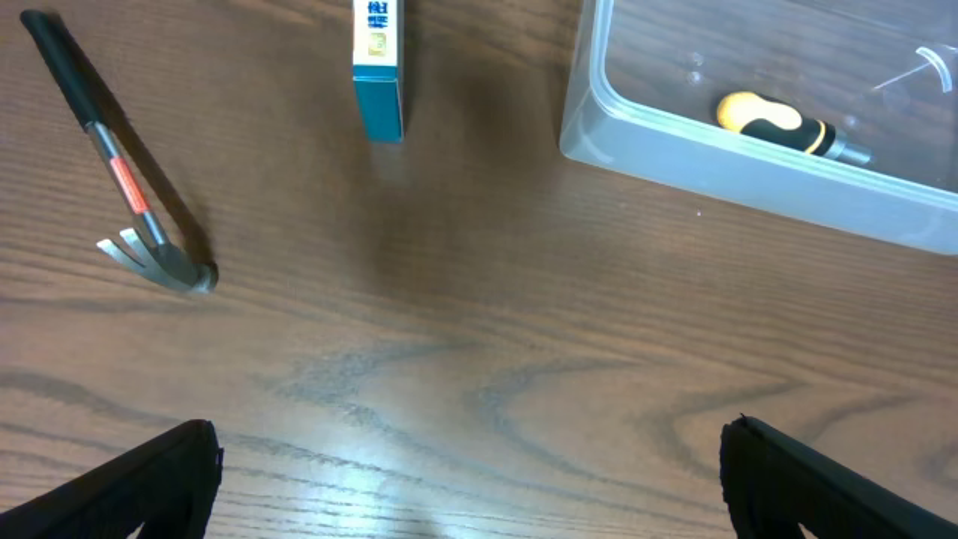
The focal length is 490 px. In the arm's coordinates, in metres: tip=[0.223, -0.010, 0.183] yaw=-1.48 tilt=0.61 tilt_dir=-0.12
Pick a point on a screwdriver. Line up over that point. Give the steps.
Screwdriver: pixel (753, 114)
Spot straight below the gripper: (433, 371)
Error right in the picture ≈ 0.191 m
Error up in the picture ≈ 0.156 m
Picture right, in the arm's axes = (cos(yaw), sin(yaw)) = (cos(-1.48), sin(-1.48)) = (0.091, -0.996)
Picture up, in the arm's axes = (-sin(yaw), cos(yaw)) = (0.996, 0.091)
Move = error right × picture right + error up × picture up = 0.191 × (0.091, -0.996) + 0.156 × (0.996, 0.091) = (0.173, -0.176) m
Goal = tip + move = (0.223, -0.010) + (0.173, -0.176) = (0.396, -0.186) m
Distance to move = √(0.173² + (-0.176)²) = 0.247 m
Lined up already (within 0.02 m)? 0.247 ≥ 0.02, so no
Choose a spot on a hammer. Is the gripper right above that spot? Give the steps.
Hammer: pixel (160, 262)
Spot straight below the gripper: (433, 371)
Error right in the picture ≈ -0.138 m
Error up in the picture ≈ 0.055 m
Picture right, in the arm's axes = (cos(yaw), sin(yaw)) = (cos(-1.48), sin(-1.48)) = (0.091, -0.996)
Picture up, in the arm's axes = (-sin(yaw), cos(yaw)) = (0.996, 0.091)
Move = error right × picture right + error up × picture up = -0.138 × (0.091, -0.996) + 0.055 × (0.996, 0.091) = (0.042, 0.142) m
Goal = tip + move = (0.223, -0.010) + (0.042, 0.142) = (0.265, 0.132) m
Distance to move = √(0.042² + 0.142²) = 0.148 m
Lined up (within 0.02 m)? 0.148 ≥ 0.02, so no
